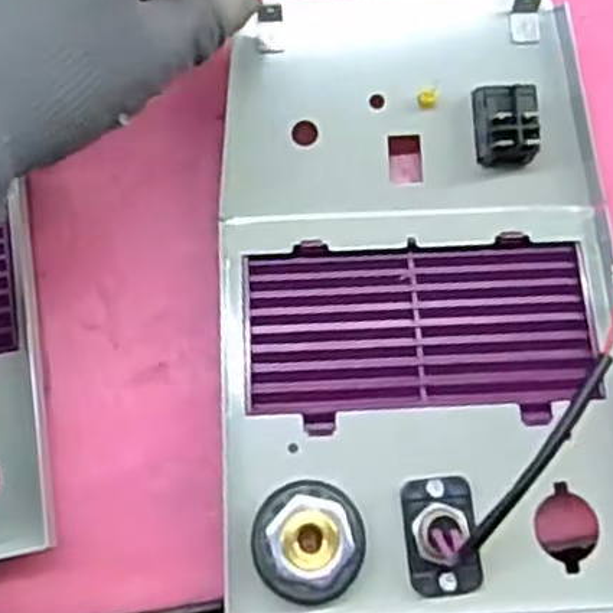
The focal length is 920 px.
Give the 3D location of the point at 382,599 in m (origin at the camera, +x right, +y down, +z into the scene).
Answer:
(0.026, 0.096, 0.336)

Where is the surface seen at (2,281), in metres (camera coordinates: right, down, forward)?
(-0.118, -0.011, 0.360)

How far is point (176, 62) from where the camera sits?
0.290 metres

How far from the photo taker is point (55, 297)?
0.372 meters

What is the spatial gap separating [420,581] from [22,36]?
0.222 m

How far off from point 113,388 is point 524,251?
16.9 centimetres

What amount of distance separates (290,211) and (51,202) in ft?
0.326

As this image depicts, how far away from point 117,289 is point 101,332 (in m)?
0.018

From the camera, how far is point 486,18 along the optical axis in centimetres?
36.4

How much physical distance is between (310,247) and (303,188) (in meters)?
0.025

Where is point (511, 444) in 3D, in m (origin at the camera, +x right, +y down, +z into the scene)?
(0.074, 0.048, 0.346)

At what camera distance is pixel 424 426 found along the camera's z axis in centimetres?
35.1

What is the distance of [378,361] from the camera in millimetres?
361

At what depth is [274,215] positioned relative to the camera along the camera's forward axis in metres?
0.367

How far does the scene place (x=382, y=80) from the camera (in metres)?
0.365

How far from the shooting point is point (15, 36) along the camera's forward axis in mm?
254

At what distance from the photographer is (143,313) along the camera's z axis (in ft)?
1.229
